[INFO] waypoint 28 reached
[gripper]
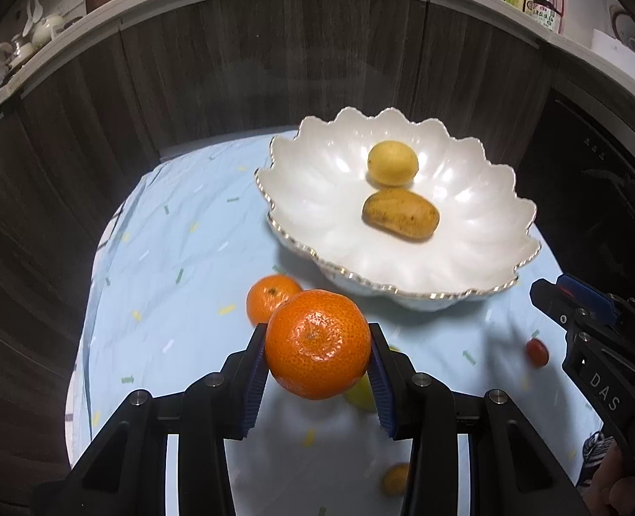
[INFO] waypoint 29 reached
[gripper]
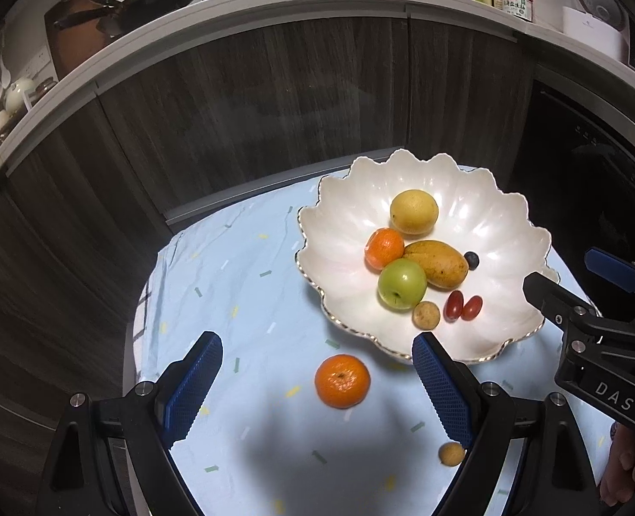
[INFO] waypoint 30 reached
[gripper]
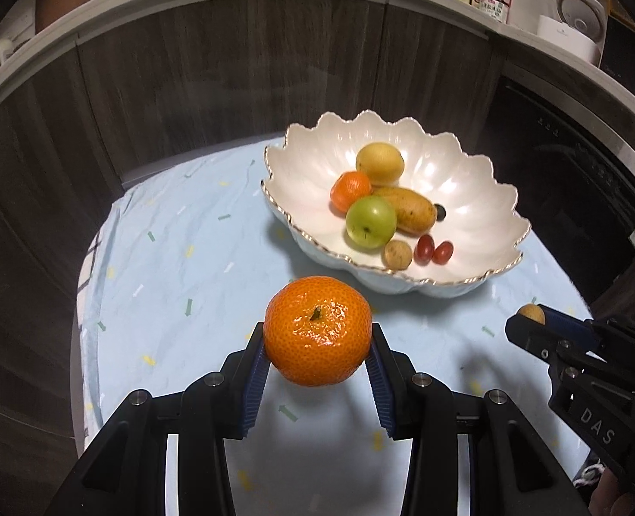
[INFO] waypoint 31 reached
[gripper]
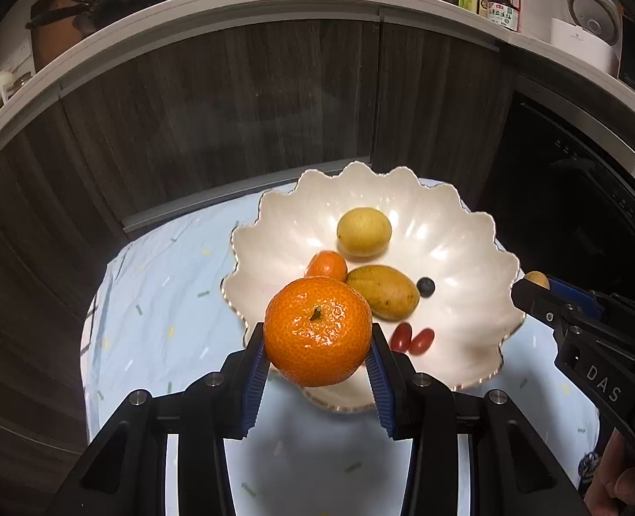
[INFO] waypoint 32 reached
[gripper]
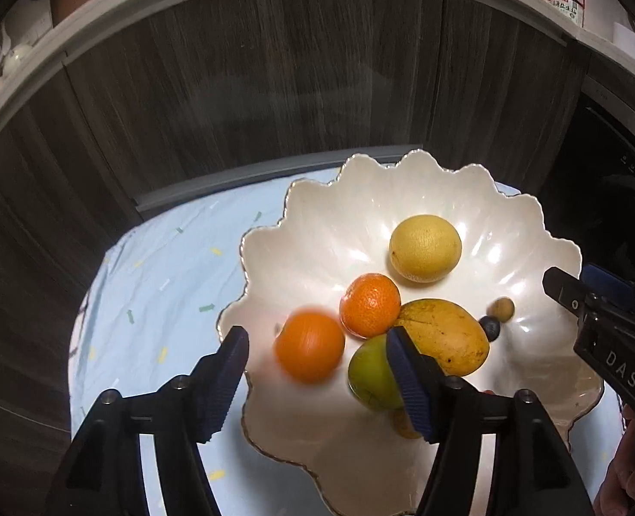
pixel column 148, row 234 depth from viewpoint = 28.1 cm
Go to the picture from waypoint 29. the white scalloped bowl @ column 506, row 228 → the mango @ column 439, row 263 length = 12.7 cm
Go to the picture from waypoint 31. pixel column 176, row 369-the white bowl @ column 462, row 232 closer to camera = pixel column 176, row 369
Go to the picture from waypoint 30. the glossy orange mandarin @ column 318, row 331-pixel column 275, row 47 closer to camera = the glossy orange mandarin @ column 318, row 331
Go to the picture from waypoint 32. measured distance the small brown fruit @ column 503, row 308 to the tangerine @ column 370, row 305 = 12.1 cm
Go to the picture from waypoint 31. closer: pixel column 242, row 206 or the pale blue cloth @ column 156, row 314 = the pale blue cloth @ column 156, row 314
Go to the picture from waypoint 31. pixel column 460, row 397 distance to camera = 6.9 cm
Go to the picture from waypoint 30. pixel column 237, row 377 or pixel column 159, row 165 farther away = pixel column 159, row 165
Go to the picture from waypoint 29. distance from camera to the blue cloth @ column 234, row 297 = 29.8 cm
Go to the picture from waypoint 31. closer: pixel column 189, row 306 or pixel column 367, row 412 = pixel column 367, row 412
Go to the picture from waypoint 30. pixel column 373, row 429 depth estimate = 15.9 cm
